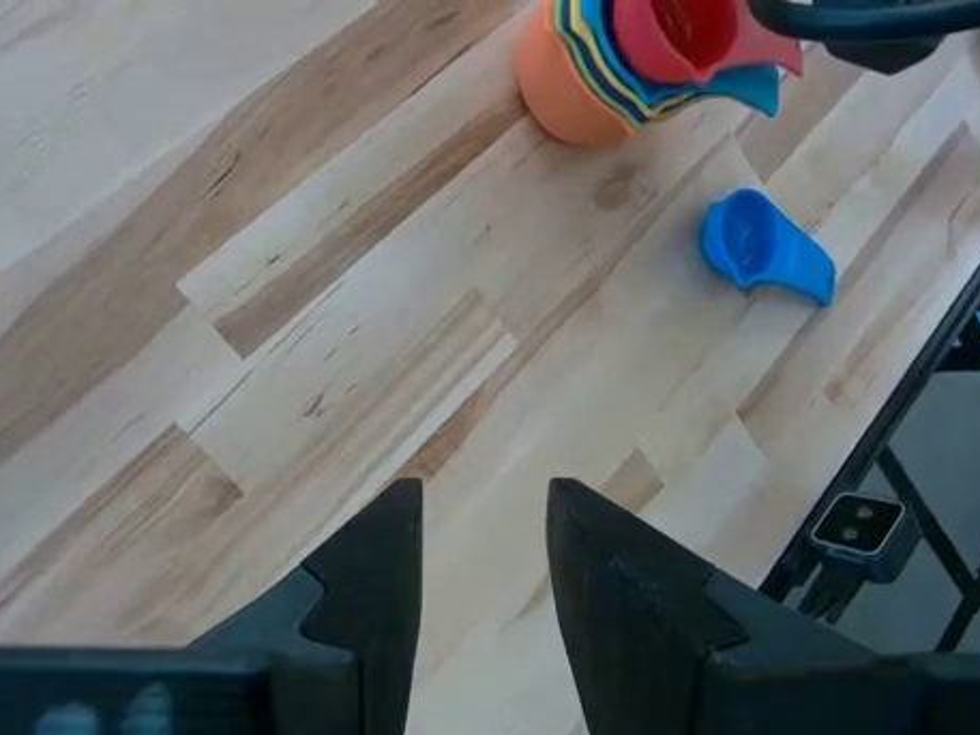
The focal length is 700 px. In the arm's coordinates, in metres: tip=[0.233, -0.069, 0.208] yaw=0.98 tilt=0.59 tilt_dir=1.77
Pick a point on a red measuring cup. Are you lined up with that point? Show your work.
Red measuring cup: pixel (687, 39)
Spot straight below the gripper: (245, 462)
Gap right in the image ≈ 0.184 m
Gap up in the image ≈ 0.194 m
Image right, in the arm's axes = (cos(yaw), sin(yaw)) = (cos(0.98), sin(0.98)) = (0.557, 0.830)
Image up, in the arm's axes = (-sin(yaw), cos(yaw)) = (-0.830, 0.557)
Move = gap right × image right + gap up × image up = 0.184 × (0.557, 0.830) + 0.194 × (-0.830, 0.557) = (-0.059, 0.261) m
Goal = tip + move = (0.233, -0.069) + (-0.059, 0.261) = (0.174, 0.192) m
Length of the move = √((-0.059)² + 0.261²) = 0.268 m
Lined up (within 0.02 m)? 0.268 ≥ 0.02, so no
